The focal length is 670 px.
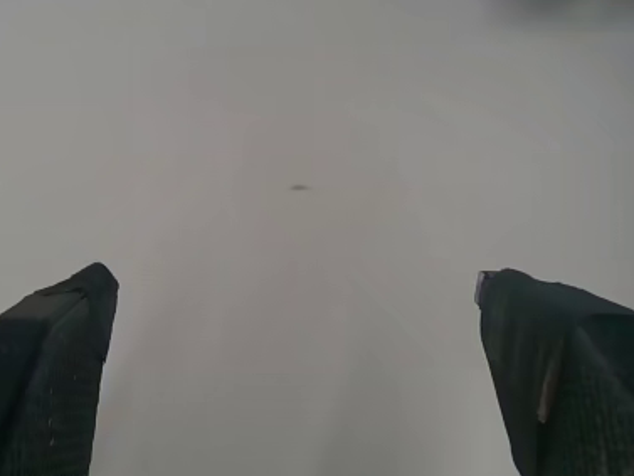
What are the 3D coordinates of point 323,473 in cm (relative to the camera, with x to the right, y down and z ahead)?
(0.1, 5.9, 16.8)

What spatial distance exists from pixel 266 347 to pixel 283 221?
51 millimetres

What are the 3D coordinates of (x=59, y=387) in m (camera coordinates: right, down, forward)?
(-0.029, 0.017, 0.072)

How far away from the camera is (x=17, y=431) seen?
6.1 cm

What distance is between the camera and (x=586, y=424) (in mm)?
74

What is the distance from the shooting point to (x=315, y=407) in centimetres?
17.9

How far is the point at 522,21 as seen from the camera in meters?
0.314

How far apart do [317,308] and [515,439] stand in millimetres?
114

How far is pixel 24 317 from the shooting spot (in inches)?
2.92

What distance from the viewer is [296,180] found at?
0.782 ft

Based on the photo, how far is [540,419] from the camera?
0.084 meters

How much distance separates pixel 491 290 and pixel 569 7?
0.269 metres

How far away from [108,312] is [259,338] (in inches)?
3.83

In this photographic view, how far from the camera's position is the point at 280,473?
0.543 ft

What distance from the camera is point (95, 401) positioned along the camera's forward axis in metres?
0.089

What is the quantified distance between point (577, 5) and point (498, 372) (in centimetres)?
27.9

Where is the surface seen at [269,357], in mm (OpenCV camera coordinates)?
(-14, 34, 188)
